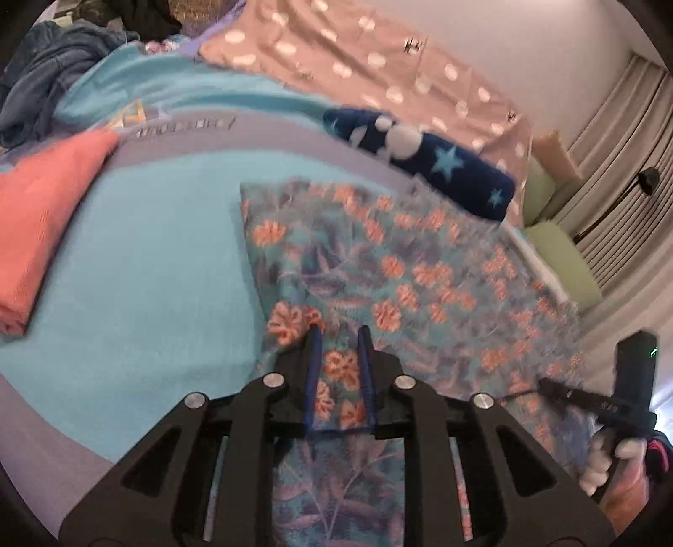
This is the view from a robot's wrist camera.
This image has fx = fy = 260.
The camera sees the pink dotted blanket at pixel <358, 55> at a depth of 0.68 m.
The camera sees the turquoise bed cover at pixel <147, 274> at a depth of 0.12 m.
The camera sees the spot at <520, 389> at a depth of 0.16 m.
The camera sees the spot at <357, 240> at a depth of 0.16 m.
